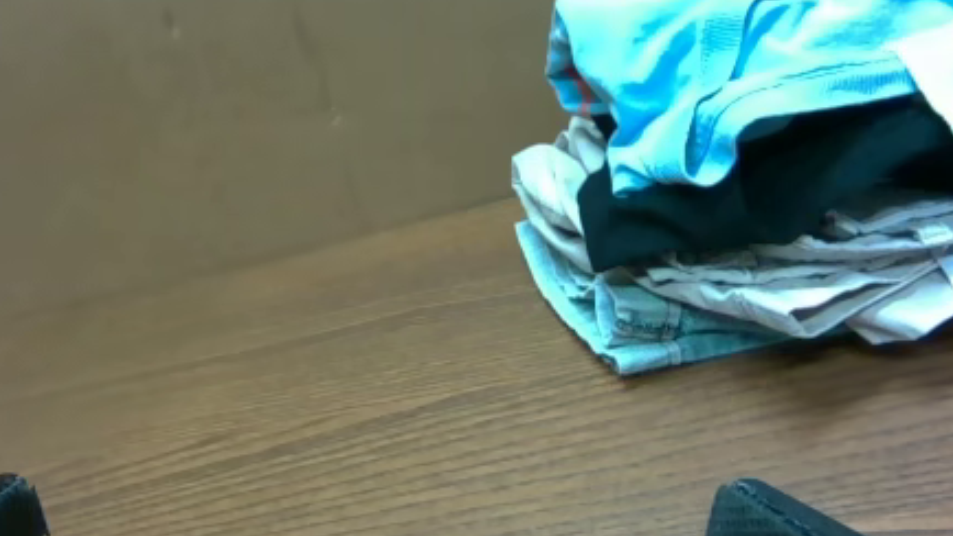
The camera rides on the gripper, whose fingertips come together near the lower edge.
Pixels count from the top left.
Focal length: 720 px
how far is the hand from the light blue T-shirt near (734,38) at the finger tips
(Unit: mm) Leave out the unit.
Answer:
304
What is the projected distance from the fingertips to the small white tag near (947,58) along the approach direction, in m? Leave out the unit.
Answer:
0.219
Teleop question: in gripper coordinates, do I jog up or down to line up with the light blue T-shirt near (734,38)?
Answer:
up
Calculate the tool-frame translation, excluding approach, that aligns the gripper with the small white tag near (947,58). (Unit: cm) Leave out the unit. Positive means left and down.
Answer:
[-22.8, -2.5]
